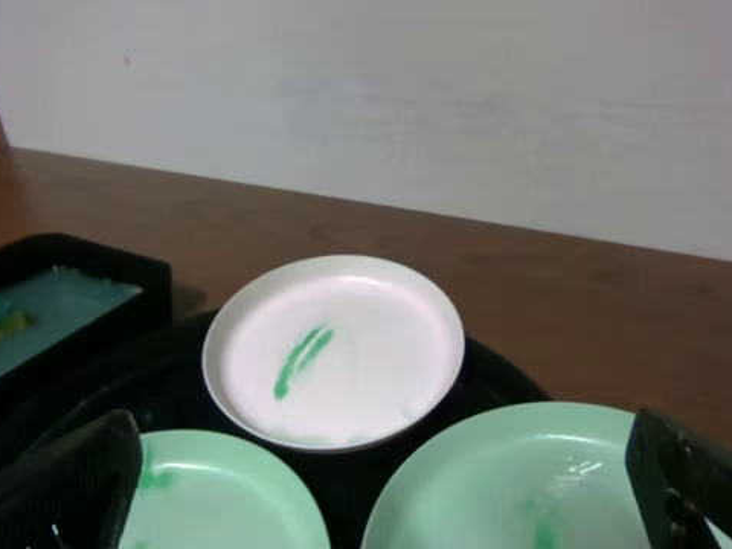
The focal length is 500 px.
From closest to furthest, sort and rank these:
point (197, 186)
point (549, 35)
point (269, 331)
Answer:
point (269, 331) → point (549, 35) → point (197, 186)

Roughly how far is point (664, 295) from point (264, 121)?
53.2 cm

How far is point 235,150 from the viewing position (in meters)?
0.728

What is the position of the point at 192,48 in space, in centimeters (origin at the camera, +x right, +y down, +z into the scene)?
(-23.8, -31.2, 68.1)

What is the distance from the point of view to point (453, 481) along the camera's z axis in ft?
0.903

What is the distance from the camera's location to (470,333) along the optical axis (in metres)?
0.416

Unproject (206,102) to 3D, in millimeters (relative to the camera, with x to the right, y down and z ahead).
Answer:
(-228, -246, 711)

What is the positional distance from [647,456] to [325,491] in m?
0.227

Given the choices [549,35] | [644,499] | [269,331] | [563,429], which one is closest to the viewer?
[644,499]

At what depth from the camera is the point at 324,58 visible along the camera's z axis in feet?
2.003

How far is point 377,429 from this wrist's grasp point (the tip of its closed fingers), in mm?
230

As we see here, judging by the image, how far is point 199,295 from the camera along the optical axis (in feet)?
1.566

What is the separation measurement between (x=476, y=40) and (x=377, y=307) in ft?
1.076

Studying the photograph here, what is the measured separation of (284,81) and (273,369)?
1.419 feet

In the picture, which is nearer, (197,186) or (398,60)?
(398,60)

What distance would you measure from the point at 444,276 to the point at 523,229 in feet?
0.513

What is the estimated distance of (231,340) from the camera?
37.3cm

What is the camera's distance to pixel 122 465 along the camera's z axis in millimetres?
91

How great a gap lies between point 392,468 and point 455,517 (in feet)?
0.156

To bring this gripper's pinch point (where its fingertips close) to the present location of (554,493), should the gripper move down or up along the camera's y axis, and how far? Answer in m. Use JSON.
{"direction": "down", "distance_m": 0.087}

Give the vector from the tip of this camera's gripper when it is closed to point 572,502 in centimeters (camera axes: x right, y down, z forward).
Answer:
(11.1, 9.0, 17.2)

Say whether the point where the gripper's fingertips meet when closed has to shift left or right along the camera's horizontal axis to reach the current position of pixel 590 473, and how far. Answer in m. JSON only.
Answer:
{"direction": "right", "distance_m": 0.127}

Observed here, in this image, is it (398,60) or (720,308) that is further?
(398,60)

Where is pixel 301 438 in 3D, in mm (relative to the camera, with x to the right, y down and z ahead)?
(-41, 103, 313)

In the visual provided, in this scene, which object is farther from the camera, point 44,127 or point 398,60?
point 44,127

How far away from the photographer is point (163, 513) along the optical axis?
0.892 feet

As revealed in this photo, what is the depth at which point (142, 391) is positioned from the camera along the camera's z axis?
355 millimetres
